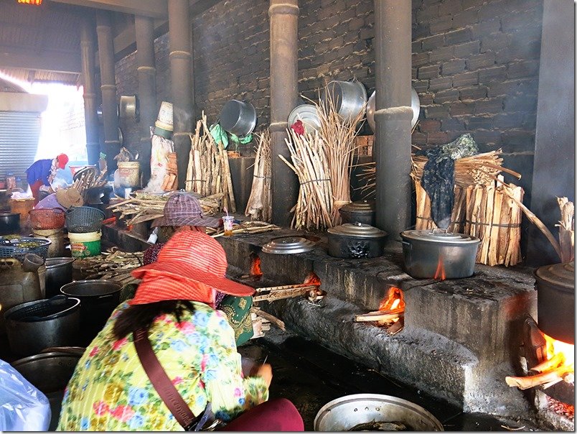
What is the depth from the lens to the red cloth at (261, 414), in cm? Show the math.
Edges: (218, 429), (304, 429)
Physical span across the line of sight ~ 36.8 cm
Span in the image = 304 - 218 = 86 px
Focal length ~ 430 px
Depth = focal length * physical span / span in the image = 430 * 36.8 / 86 = 184.0 cm
